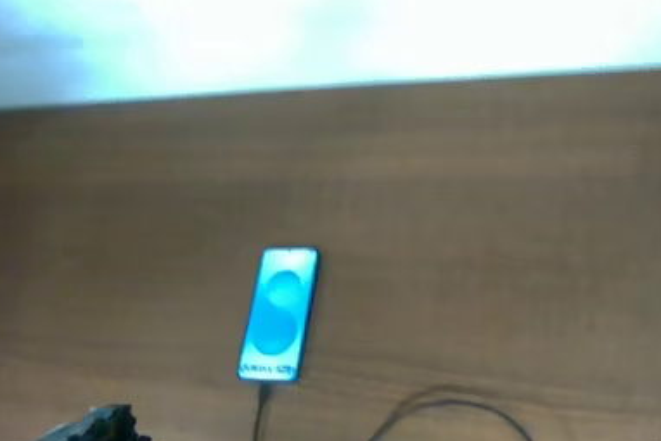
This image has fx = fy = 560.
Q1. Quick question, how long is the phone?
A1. Roughly 16cm.

